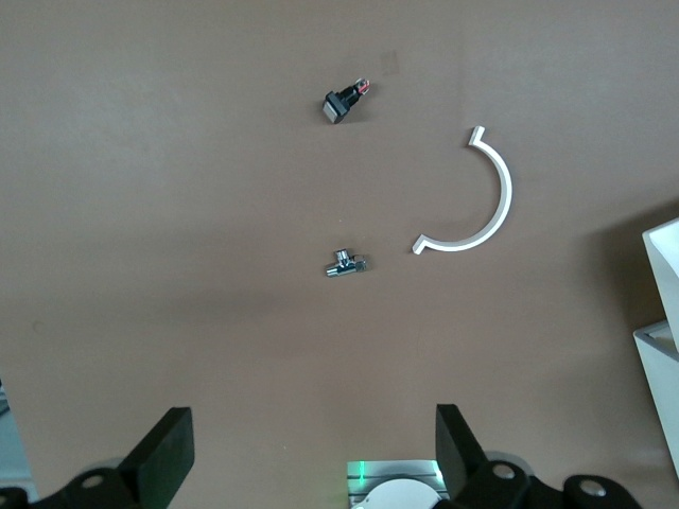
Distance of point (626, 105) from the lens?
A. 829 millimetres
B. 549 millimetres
B
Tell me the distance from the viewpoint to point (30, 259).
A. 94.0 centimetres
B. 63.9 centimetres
B
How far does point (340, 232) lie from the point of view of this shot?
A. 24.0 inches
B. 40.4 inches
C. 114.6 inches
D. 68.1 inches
A
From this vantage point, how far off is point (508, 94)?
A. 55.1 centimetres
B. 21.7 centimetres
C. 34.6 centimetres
A
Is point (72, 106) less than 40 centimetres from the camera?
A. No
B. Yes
A
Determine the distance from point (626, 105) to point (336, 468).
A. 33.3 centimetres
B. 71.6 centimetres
B
